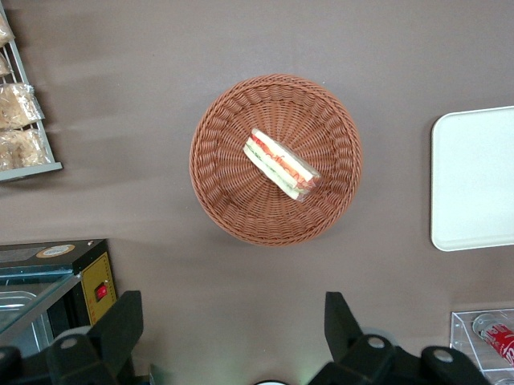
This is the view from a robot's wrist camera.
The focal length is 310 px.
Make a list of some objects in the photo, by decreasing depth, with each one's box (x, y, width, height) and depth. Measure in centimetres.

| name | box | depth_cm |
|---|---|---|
| red soda can | [472, 314, 42, 53] | 63.0 |
| white tray | [431, 107, 83, 144] | 58.8 |
| brown wicker basket | [190, 74, 171, 172] | 55.0 |
| packaged bread | [0, 128, 50, 40] | 54.5 |
| grey metal rack | [0, 2, 63, 180] | 53.8 |
| packaged bread | [0, 137, 15, 35] | 53.3 |
| packaged bread | [0, 83, 44, 46] | 53.1 |
| wrapped sandwich | [243, 128, 79, 73] | 47.4 |
| black and yellow machine | [0, 239, 116, 117] | 45.5 |

